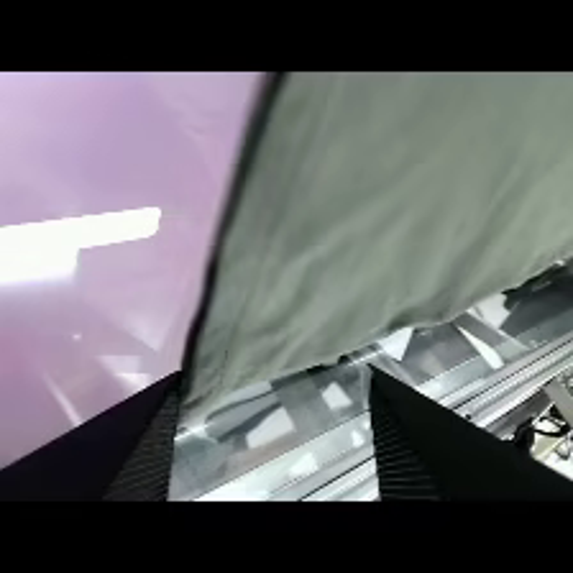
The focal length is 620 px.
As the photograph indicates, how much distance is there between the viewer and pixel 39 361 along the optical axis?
0.662 ft

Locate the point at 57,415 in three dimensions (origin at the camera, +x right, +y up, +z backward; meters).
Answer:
(-0.077, -0.044, -0.225)

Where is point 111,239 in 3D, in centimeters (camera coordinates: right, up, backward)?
(-4.7, 1.7, -18.5)

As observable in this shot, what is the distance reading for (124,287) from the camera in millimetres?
201

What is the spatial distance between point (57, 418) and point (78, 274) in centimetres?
6.7

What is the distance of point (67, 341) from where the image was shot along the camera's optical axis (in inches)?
7.95

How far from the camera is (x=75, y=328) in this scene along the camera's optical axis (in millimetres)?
200

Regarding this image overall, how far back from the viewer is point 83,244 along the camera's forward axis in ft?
0.59

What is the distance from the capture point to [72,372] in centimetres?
21.4

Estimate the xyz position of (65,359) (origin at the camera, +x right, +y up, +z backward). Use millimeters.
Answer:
(-68, -21, -208)

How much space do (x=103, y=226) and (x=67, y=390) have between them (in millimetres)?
70

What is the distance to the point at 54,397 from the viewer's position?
217 mm

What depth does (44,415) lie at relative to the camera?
0.724ft

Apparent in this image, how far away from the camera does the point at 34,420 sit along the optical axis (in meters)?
0.22
